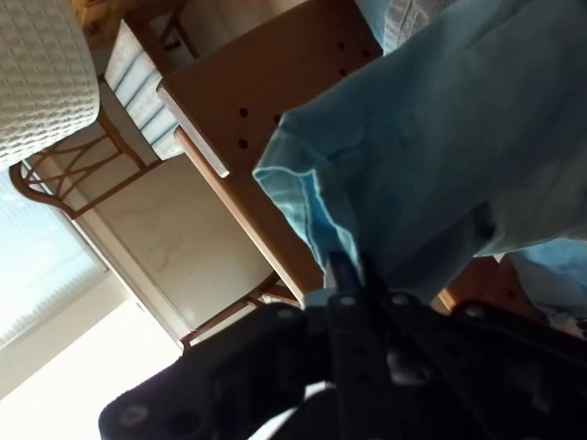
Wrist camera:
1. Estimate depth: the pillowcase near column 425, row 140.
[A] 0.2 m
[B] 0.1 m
A
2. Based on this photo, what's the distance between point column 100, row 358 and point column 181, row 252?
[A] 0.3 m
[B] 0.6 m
B
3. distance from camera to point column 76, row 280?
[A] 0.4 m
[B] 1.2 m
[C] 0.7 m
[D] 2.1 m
D
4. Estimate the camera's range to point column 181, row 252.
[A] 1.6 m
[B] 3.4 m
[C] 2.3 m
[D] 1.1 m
C
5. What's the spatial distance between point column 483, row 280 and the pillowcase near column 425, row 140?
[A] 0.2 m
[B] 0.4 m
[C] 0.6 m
C
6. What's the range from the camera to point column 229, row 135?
0.6 m
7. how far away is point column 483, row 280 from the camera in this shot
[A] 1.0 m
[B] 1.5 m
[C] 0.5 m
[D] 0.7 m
D
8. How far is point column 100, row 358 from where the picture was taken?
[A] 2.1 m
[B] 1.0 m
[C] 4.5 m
A
